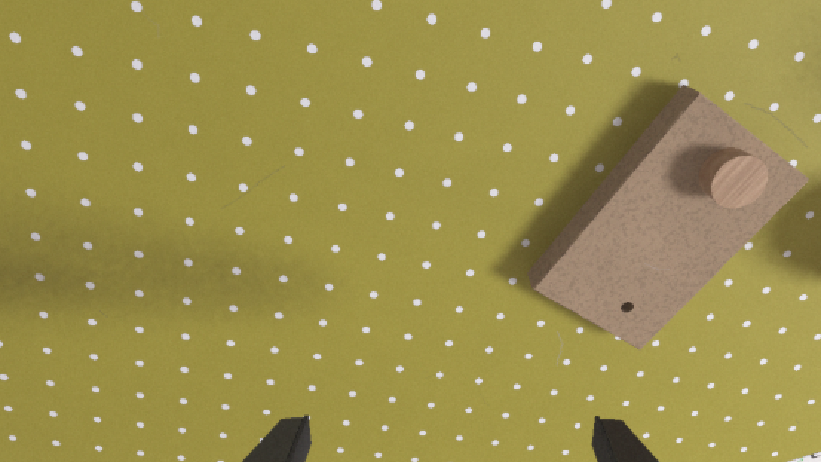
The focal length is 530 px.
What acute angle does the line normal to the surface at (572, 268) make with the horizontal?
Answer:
Approximately 90 degrees
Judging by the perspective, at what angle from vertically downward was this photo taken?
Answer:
Approximately 27 degrees
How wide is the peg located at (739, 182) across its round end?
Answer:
Approximately 1.7 cm
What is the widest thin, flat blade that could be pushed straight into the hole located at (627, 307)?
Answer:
Approximately 0.5 cm
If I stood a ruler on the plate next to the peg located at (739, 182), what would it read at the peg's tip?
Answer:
Approximately 0.8 cm
